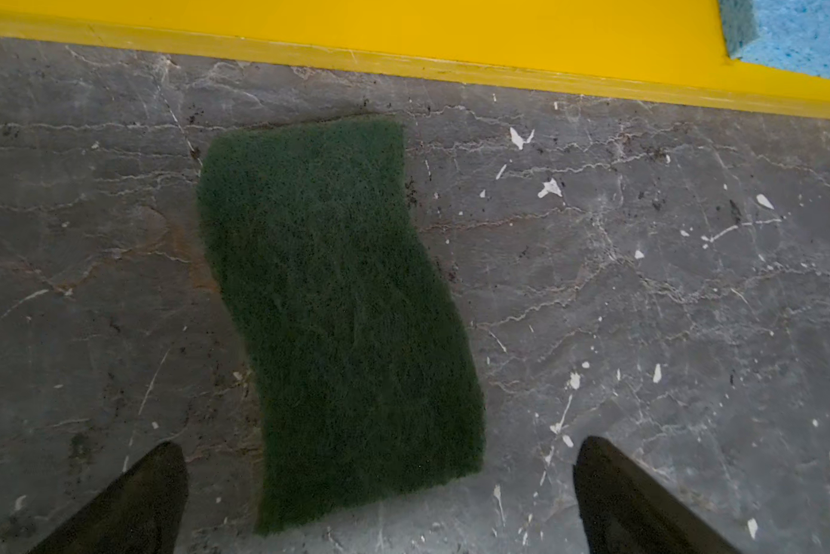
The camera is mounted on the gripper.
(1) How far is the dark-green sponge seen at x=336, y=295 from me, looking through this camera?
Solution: ~4.8 inches
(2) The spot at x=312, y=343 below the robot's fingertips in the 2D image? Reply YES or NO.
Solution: NO
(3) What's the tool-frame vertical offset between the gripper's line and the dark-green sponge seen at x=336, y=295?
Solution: 0.8 inches up
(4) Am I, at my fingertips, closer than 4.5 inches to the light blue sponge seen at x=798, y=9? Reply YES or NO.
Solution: NO
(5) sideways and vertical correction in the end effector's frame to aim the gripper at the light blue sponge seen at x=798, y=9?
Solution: 7.5 inches right and 3.7 inches up
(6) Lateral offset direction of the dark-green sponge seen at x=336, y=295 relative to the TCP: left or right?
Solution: Left
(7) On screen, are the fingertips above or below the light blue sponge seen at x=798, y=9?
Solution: Below
